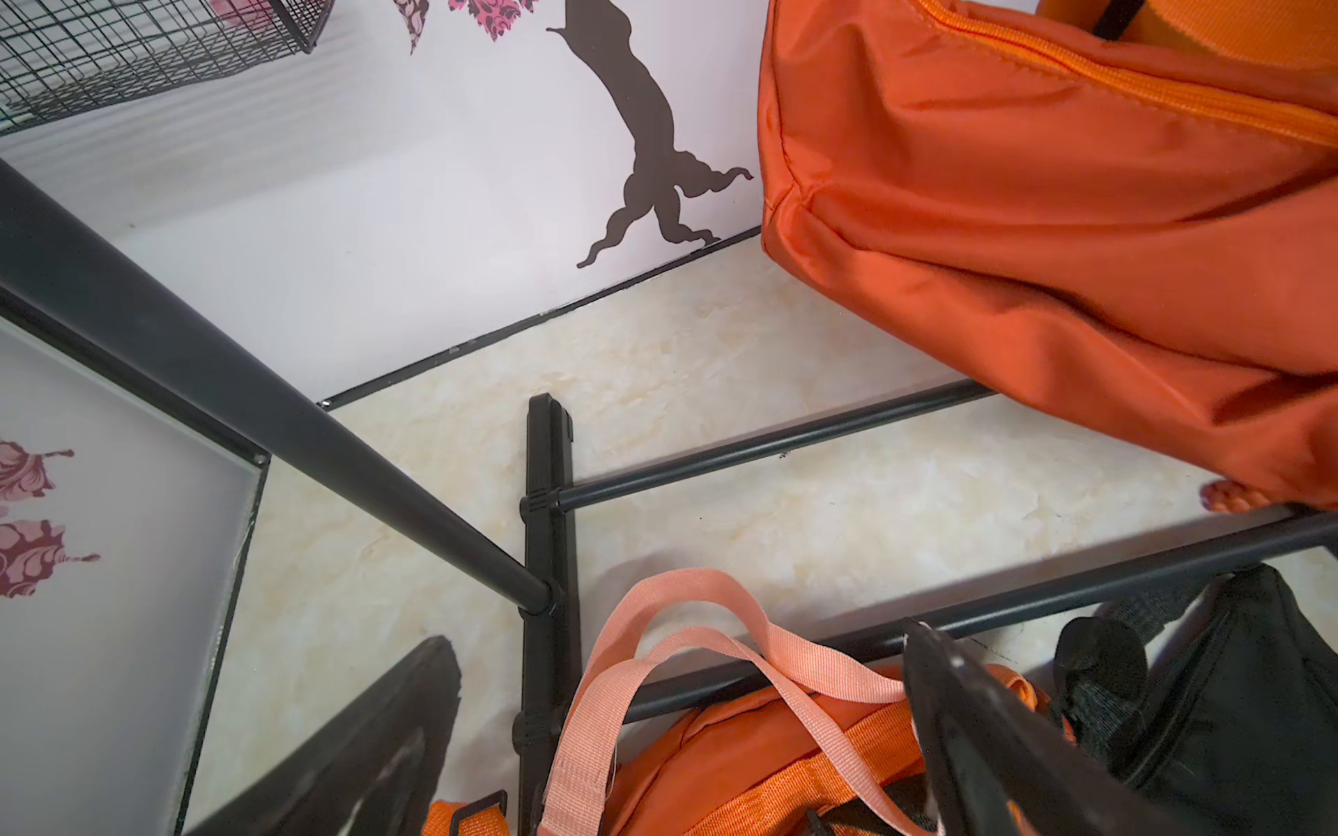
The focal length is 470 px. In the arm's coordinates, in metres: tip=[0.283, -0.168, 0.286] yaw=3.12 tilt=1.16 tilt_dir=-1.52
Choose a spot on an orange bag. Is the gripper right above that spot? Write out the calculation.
Orange bag: at (1061, 201)
Spot straight below the gripper: (747, 758)
Offset right in the picture ≈ 0.168 m
Offset up in the picture ≈ 0.171 m
Picture right, in the arm's axes = (cos(yaw), sin(yaw)) = (cos(3.12), sin(3.12)) = (-1.000, 0.022)
Picture up, in the arm's axes = (-sin(yaw), cos(yaw)) = (-0.022, -1.000)
Move = offset right × picture right + offset up × picture up = 0.168 × (-1.000, 0.022) + 0.171 × (-0.022, -1.000) = (-0.172, -0.167) m
New position = tip + move = (0.283, -0.168) + (-0.172, -0.167) = (0.111, -0.335) m
Length of the move = √((-0.172)² + (-0.167)²) = 0.240 m
Lined up (within 0.02 m)? 0.240 ≥ 0.02, so no
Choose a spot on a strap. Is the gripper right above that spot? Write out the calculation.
Strap: at (791, 660)
Spot straight below the gripper: (747, 758)
Offset right in the picture ≈ 0.031 m
Offset up in the picture ≈ 0.039 m
Picture right, in the arm's axes = (cos(yaw), sin(yaw)) = (cos(3.12), sin(3.12)) = (-1.000, 0.022)
Picture up, in the arm's axes = (-sin(yaw), cos(yaw)) = (-0.022, -1.000)
Move = offset right × picture right + offset up × picture up = 0.031 × (-1.000, 0.022) + 0.039 × (-0.022, -1.000) = (-0.032, -0.038) m
New position = tip + move = (0.283, -0.168) + (-0.032, -0.038) = (0.251, -0.206) m
Length of the move = √((-0.032)² + (-0.038)²) = 0.050 m
Lined up (within 0.02 m)? 0.050 ≥ 0.02, so no
